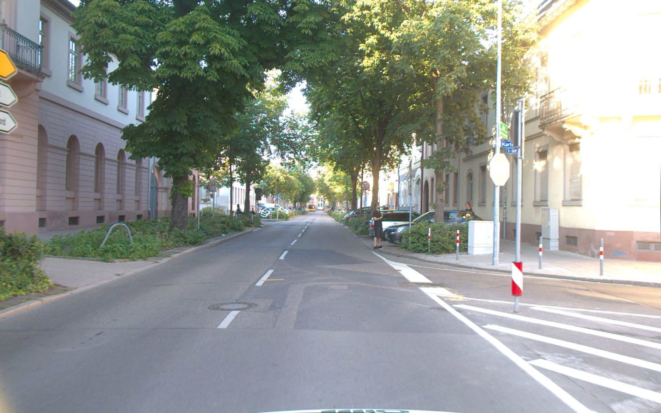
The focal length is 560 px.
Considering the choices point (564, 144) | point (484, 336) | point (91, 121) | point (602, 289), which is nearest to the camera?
point (484, 336)

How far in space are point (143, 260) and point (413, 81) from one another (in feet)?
37.0

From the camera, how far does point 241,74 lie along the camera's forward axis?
754 inches

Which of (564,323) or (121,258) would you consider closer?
(564,323)

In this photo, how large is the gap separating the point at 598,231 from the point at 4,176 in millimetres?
19814

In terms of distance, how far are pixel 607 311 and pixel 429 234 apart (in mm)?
10384

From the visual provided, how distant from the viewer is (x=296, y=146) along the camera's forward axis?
1739 inches

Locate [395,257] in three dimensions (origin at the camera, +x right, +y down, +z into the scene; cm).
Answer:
(210, 181, 1953)

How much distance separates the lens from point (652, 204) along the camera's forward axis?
17011 millimetres

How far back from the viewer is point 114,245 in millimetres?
15645

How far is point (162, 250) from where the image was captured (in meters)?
18.5

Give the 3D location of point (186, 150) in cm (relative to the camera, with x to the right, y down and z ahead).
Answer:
(-561, -187, 2085)

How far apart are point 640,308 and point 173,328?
7.56 metres

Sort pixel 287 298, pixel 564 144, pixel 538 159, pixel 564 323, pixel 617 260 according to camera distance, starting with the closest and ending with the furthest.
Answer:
pixel 564 323 < pixel 287 298 < pixel 617 260 < pixel 564 144 < pixel 538 159

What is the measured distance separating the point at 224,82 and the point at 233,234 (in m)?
11.6

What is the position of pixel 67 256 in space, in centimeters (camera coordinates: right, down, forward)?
(-735, 139, 1524)

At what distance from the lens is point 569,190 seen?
19.8m

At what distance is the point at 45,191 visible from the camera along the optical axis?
23.1 meters

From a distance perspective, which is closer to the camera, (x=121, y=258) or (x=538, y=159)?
(x=121, y=258)

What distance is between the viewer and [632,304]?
990 cm

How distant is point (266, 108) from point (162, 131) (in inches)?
869

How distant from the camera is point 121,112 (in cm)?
3109

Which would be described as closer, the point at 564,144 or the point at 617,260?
the point at 617,260
